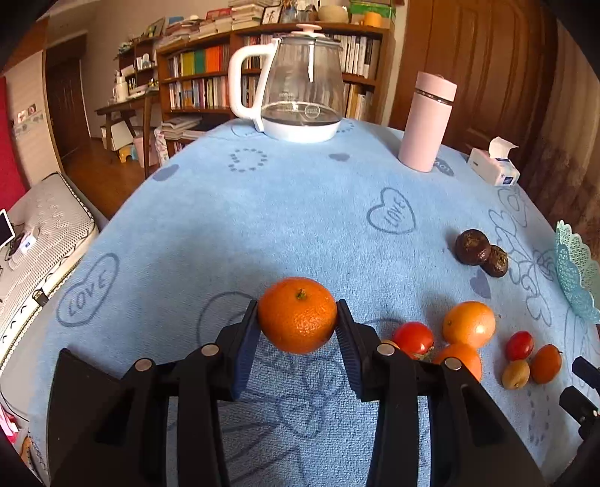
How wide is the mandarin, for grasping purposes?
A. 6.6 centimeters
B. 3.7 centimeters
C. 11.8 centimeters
B. 3.7 centimeters
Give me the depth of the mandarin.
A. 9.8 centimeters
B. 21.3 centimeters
A. 9.8 centimeters
